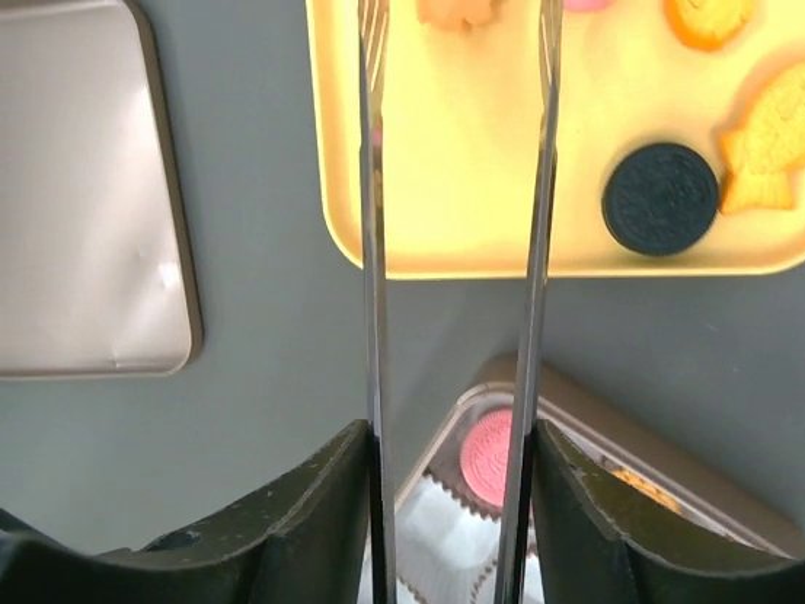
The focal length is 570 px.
I'm about to grab the black cookie @ x=661, y=192. How wide is it?
a: 3.4 in b: 1.8 in
Answer: b
What's the distance between the yellow tray @ x=460, y=90 and the orange cookie @ x=703, y=25?
a: 0.9 in b: 1.9 in c: 3.9 in d: 8.0 in
Answer: c
